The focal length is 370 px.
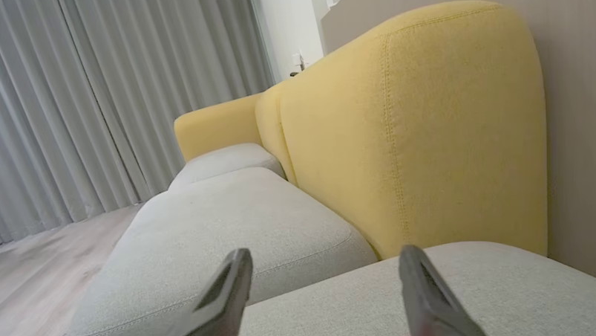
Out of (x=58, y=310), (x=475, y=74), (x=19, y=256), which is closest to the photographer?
(x=475, y=74)

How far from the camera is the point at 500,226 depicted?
60.3cm

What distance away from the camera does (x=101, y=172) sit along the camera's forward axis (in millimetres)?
3479

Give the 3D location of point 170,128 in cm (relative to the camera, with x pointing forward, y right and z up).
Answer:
(355.6, -117.4, 35.2)

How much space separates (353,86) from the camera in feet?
2.13

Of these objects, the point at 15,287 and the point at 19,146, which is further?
the point at 19,146

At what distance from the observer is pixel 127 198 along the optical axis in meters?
3.54

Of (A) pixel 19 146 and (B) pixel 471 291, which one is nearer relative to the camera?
(B) pixel 471 291

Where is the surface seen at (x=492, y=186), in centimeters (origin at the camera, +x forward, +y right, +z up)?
(58.7, 32.1, -3.0)

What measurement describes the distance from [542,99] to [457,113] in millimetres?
153

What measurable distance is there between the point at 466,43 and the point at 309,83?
0.50m

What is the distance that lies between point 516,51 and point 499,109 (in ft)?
0.29

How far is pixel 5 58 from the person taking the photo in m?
3.25

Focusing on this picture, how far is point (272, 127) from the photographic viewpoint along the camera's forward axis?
1888 millimetres

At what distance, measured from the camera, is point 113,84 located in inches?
135.16

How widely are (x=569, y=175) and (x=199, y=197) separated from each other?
0.94m

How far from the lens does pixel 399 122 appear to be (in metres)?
0.56

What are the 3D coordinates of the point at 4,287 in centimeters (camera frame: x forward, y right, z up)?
(204.8, -166.9, -67.1)

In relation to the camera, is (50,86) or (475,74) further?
(50,86)

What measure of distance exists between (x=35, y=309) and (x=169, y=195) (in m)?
0.92

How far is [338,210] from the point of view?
0.92 metres

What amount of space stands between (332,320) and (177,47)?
354.4 centimetres

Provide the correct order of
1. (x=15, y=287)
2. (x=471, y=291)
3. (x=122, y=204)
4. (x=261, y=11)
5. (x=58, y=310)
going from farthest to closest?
(x=122, y=204), (x=261, y=11), (x=15, y=287), (x=58, y=310), (x=471, y=291)
